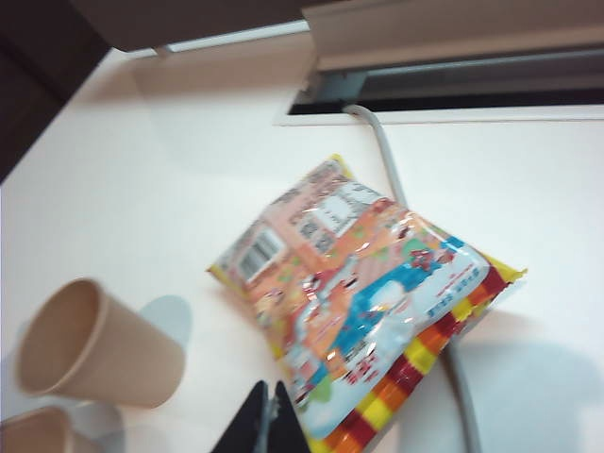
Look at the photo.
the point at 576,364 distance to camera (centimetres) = 22.3
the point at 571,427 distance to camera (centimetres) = 20.9
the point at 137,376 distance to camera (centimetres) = 29.1
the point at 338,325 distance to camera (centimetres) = 22.6
